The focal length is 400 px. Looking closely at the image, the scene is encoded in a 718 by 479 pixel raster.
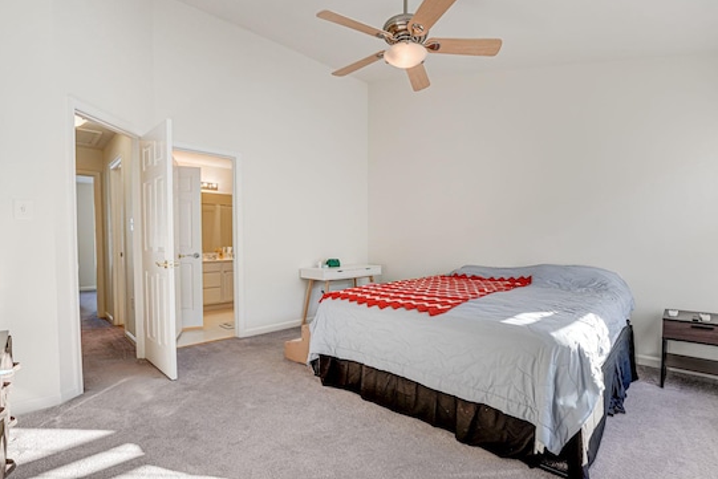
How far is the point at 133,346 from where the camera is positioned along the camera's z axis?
418 cm

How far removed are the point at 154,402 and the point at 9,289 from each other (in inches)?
44.3

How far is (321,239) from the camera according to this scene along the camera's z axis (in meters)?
5.25

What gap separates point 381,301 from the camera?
112 inches

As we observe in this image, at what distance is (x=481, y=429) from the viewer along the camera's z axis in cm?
213

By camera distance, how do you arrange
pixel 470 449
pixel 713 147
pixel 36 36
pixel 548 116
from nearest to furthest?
pixel 470 449 < pixel 36 36 < pixel 713 147 < pixel 548 116

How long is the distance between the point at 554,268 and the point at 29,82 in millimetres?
4319

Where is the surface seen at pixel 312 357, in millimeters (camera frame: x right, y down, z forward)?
(-359, 933, 3137)

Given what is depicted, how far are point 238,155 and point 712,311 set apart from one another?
4.68 m

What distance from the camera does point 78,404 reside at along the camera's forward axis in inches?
108

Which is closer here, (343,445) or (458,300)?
(343,445)

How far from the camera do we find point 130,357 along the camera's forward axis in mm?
3808

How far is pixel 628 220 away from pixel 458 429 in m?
2.70

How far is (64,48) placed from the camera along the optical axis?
9.27 ft

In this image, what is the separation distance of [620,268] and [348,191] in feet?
11.0

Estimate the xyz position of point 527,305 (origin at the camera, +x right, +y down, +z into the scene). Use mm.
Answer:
(1172, 462, 2703)

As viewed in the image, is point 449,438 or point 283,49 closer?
point 449,438

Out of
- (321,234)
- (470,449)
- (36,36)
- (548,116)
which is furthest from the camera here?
(321,234)

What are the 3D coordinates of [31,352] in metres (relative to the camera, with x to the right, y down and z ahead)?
(-2.09, 0.73, 2.65)

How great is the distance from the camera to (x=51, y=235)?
2724 mm

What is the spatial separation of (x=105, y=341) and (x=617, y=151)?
18.2 feet

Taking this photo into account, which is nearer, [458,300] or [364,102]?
[458,300]

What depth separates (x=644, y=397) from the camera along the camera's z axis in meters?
2.79
